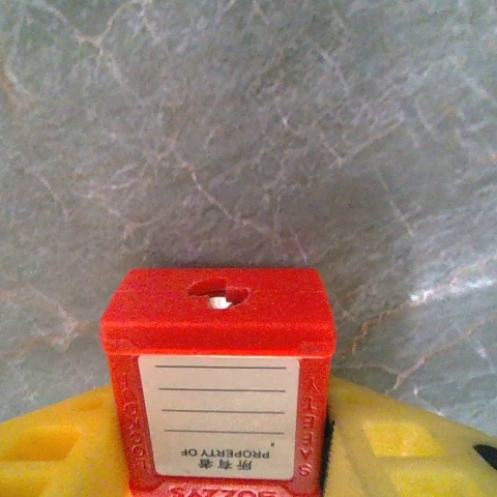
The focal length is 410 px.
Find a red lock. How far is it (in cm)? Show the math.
Location: (220, 352)
Endpoints: (112, 382), (327, 382)
Span in the image = 327 - 112 = 215 px
Physical span ≈ 3.8 cm
Depth = focal length · physical span / span in the image = 410 · 3.8 / 215 = 7.2 cm
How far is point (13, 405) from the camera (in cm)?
11.2
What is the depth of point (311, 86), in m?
0.07
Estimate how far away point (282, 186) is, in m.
0.08
